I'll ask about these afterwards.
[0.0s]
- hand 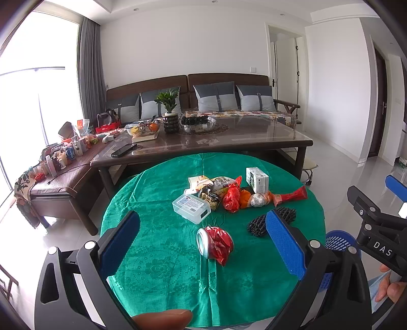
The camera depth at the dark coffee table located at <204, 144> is 0.78 m.
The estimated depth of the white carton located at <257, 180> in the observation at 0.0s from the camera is 0.40 m.
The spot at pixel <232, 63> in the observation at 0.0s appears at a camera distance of 1.98 m.
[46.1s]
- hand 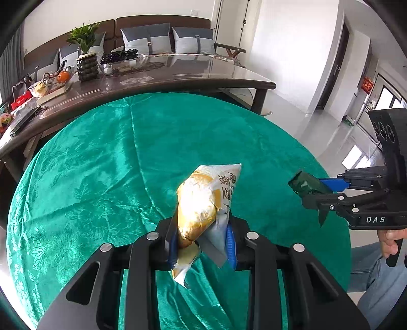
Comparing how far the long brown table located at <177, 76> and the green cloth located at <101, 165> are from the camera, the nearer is the green cloth.
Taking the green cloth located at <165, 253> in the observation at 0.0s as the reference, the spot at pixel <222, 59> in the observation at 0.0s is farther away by 1.64 m.
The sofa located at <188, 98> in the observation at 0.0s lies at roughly 2.09 m from the camera.
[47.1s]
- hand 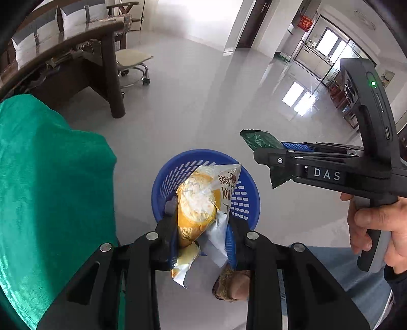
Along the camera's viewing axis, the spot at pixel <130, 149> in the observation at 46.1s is 0.24 m out.
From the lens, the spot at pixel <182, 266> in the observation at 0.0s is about 0.27 m away.
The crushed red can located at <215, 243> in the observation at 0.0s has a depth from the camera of 0.28 m.
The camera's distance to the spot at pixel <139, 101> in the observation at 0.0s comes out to 1.95 m.
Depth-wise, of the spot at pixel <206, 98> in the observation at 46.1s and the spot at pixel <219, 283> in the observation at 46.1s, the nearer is the spot at pixel <219, 283> in the observation at 46.1s.
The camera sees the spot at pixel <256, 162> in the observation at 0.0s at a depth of 0.64 m.
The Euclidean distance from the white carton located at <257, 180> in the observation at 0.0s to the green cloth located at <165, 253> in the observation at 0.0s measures 0.29 m.
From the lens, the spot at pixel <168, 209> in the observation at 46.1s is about 0.18 m away.
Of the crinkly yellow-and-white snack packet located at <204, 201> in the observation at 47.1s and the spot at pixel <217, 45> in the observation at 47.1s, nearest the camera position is the crinkly yellow-and-white snack packet located at <204, 201> in the observation at 47.1s.
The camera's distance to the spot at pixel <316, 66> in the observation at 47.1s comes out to 3.04 m.
